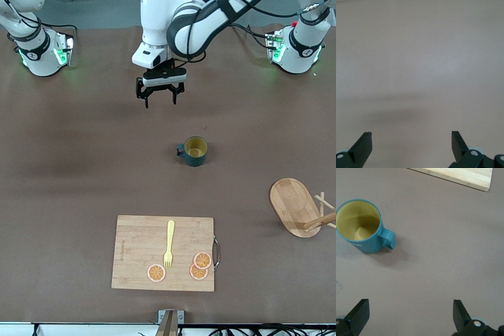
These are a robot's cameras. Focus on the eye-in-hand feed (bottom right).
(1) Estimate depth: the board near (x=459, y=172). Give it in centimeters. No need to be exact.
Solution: 40
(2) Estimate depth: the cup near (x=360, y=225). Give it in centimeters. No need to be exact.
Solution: 34
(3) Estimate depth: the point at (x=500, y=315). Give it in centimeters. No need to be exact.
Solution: 33
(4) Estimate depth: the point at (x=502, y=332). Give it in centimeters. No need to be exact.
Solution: 9
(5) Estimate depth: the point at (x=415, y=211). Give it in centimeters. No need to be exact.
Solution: 37
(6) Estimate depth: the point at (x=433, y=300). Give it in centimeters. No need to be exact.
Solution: 32
